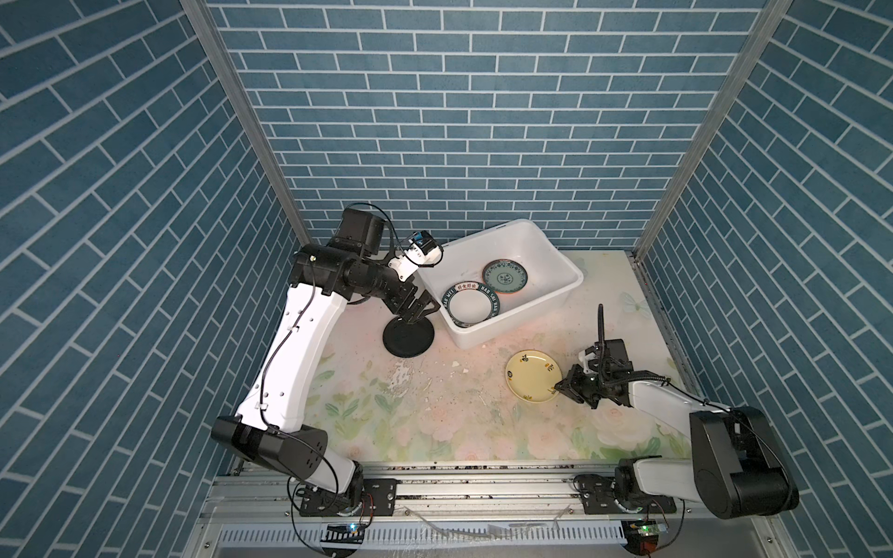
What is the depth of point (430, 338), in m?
0.99
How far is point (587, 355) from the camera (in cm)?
87.9
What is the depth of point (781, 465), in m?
0.43
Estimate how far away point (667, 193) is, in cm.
107.9
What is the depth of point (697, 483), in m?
0.47
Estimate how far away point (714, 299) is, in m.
0.91
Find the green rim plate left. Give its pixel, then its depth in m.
(469, 304), 1.068 m
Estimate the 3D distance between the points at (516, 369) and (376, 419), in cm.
38.7
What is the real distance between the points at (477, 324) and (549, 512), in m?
0.44
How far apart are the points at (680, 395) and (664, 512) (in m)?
0.34
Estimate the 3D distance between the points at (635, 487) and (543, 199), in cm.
79.8
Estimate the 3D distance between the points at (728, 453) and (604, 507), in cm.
40.0
